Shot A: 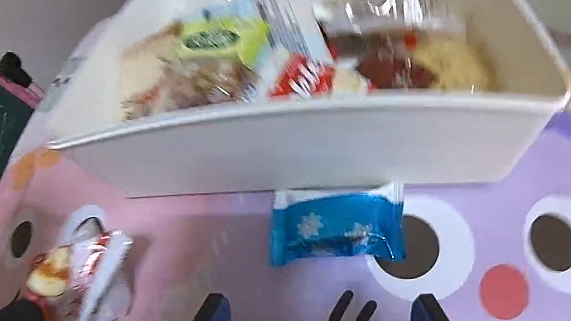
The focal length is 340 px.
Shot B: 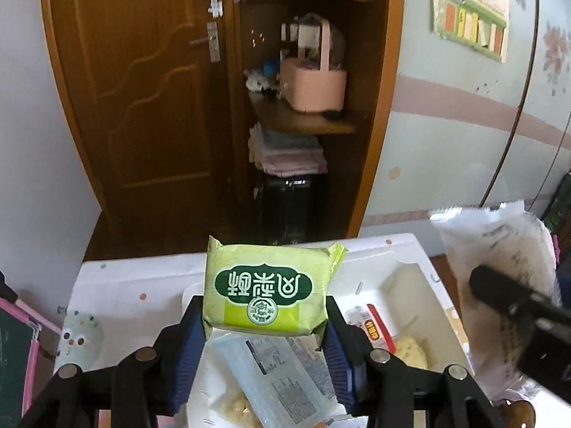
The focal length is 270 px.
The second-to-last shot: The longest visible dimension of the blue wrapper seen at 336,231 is 0.08 m.
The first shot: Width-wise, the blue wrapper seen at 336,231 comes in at 0.04 m.
